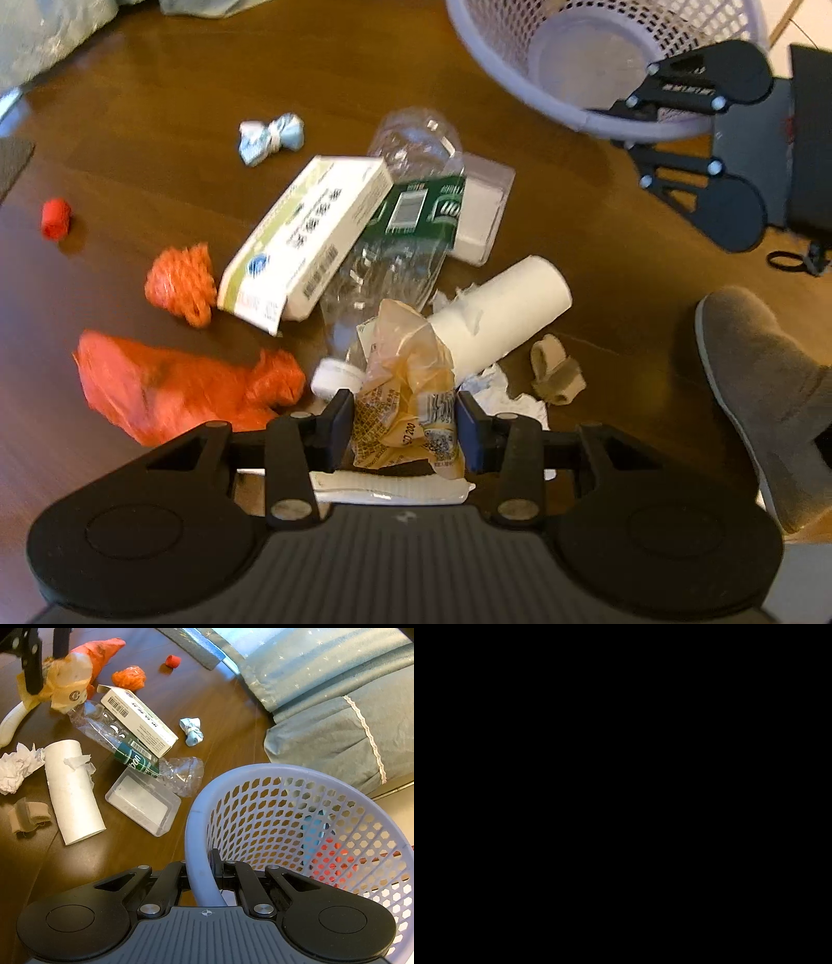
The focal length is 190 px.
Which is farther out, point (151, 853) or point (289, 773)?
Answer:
Point (151, 853).
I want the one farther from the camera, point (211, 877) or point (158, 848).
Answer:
Point (158, 848).
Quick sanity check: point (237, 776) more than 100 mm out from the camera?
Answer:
Yes.
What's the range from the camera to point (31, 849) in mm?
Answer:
136 mm.
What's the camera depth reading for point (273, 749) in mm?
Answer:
579 mm.
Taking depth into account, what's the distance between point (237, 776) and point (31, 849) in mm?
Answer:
201 mm.
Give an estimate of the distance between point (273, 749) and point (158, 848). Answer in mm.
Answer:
516 mm.
